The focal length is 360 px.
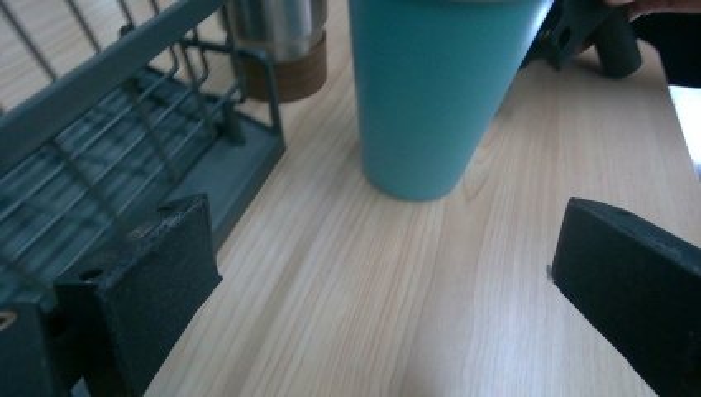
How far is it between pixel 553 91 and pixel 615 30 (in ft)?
0.179

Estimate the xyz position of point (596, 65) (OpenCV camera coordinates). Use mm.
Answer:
(197, -107, 286)

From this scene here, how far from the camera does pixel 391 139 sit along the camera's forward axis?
16.3cm

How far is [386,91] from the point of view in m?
0.143

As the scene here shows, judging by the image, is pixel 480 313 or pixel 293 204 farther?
pixel 293 204

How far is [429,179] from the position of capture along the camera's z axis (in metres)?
0.180

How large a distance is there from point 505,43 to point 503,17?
11mm

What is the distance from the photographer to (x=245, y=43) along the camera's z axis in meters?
0.216

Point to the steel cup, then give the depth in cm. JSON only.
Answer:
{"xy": [280, 42], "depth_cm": 21.6}

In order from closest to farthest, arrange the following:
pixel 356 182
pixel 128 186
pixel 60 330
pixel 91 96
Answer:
pixel 60 330 → pixel 91 96 → pixel 128 186 → pixel 356 182

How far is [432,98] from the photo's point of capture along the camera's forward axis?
0.136 meters

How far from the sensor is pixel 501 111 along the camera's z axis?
0.248m

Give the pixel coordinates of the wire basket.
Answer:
[106, 156]

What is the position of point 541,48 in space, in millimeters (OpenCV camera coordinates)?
(112, -88, 210)

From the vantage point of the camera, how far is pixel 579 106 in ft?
0.826

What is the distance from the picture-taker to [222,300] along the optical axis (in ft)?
0.529

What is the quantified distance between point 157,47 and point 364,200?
0.397 feet

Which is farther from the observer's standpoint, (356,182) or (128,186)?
(356,182)

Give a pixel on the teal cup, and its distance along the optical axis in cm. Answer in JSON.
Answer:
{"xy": [433, 91], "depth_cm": 13.3}

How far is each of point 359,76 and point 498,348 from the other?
128 mm
